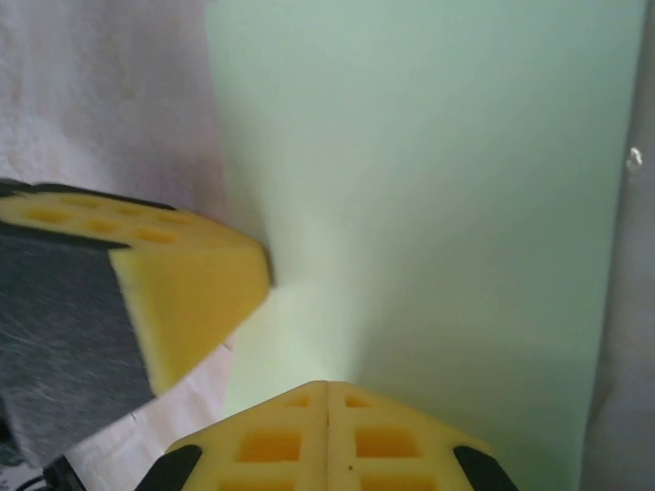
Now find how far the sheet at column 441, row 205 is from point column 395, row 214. ~10 mm
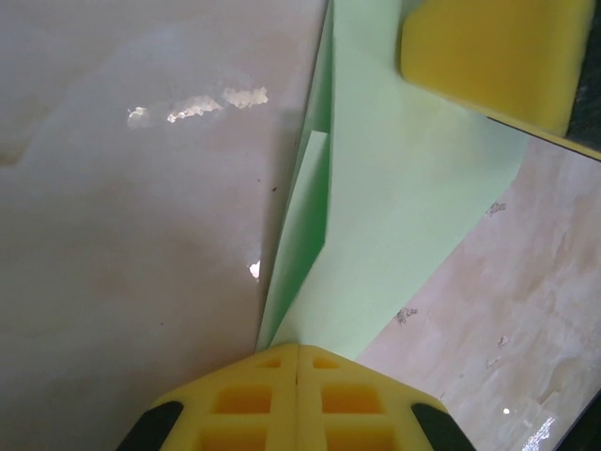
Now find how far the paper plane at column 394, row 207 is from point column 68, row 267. ~78 mm
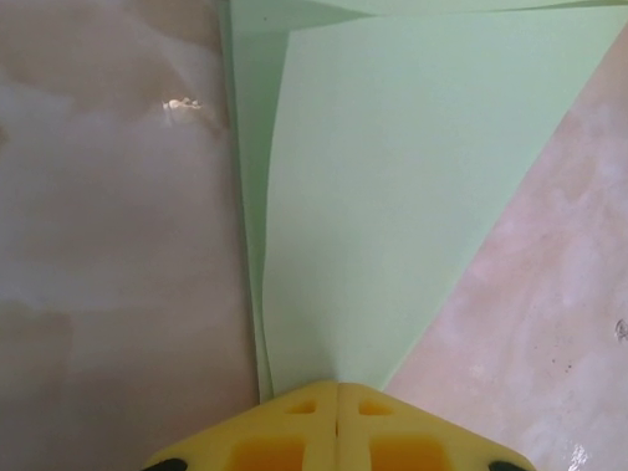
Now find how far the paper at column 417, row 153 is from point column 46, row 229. ~61 mm
